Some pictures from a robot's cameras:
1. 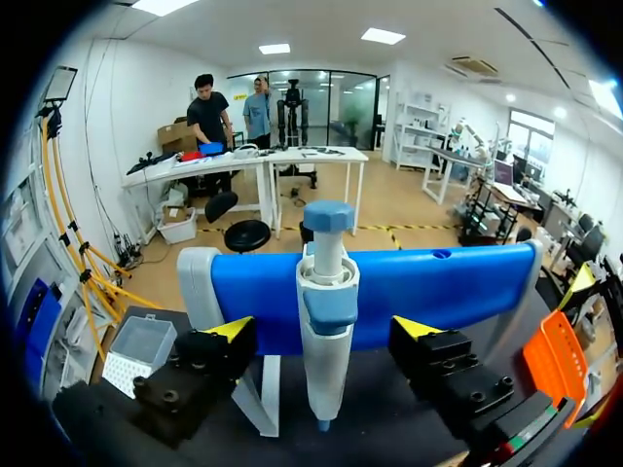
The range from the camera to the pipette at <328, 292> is 0.08 m.
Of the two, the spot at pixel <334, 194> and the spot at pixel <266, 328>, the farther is the spot at pixel <334, 194>.
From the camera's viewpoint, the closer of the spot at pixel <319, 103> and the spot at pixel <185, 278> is the spot at pixel <185, 278>.
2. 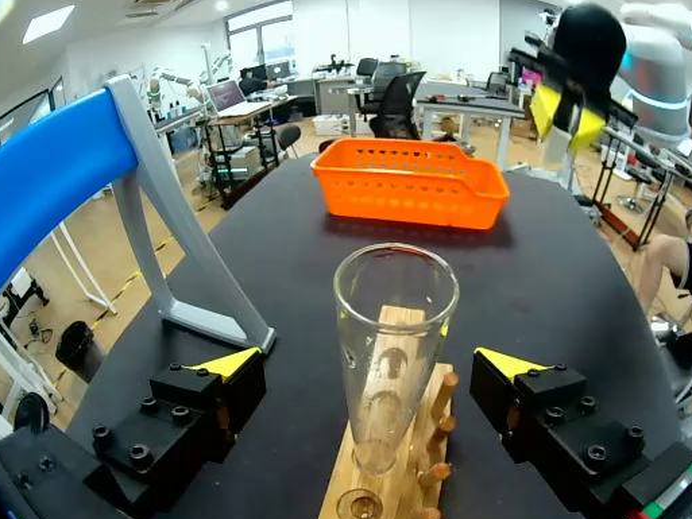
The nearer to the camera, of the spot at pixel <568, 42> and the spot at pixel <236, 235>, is the spot at pixel <568, 42>.
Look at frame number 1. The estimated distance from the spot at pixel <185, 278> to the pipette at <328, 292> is 0.07 m.
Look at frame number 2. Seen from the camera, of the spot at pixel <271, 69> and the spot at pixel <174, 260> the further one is the spot at pixel <271, 69>.
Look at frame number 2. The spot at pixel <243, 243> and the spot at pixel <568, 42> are 0.48 m apart.
